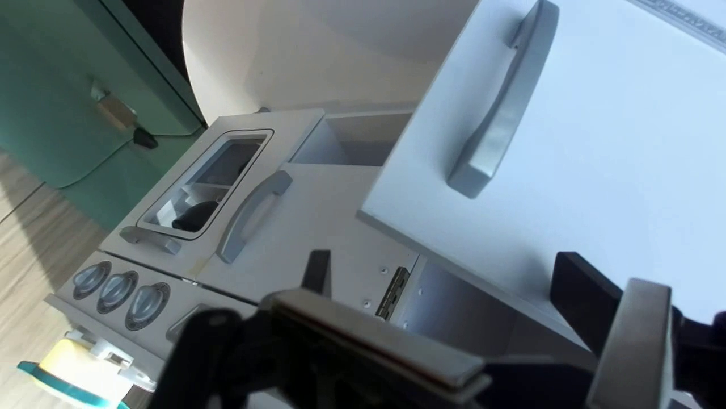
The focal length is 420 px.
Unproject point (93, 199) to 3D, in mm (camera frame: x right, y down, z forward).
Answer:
(-1338, -37, 2054)

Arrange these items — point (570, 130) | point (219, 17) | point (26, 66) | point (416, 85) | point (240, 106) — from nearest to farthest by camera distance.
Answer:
point (570, 130)
point (416, 85)
point (219, 17)
point (240, 106)
point (26, 66)

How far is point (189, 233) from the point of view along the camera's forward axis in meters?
0.53

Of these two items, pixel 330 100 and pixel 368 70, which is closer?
pixel 368 70

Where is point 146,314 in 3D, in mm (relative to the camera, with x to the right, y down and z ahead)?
(-238, 117, 454)

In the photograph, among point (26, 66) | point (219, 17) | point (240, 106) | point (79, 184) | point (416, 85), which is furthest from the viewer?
point (79, 184)

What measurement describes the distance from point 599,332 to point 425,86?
475mm

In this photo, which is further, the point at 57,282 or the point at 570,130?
the point at 57,282

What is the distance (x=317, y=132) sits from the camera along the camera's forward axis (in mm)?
591

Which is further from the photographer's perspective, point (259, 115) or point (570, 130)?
point (259, 115)

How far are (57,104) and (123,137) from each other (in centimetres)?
29.3

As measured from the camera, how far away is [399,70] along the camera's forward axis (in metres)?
0.56

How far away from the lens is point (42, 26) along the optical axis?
63.83 inches

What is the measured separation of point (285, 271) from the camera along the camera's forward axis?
1.341 ft

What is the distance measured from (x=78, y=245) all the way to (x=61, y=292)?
1904 mm

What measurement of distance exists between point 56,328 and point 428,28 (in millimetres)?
2437

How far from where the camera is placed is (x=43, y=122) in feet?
5.91

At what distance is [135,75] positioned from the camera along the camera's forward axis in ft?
5.31

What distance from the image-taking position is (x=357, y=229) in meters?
0.40

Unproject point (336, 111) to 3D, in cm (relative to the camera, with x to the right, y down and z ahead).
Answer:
(-4.6, -15.7, 68.2)

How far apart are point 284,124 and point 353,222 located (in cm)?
26.9

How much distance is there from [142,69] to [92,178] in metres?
0.72

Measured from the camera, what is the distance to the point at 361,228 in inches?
15.78
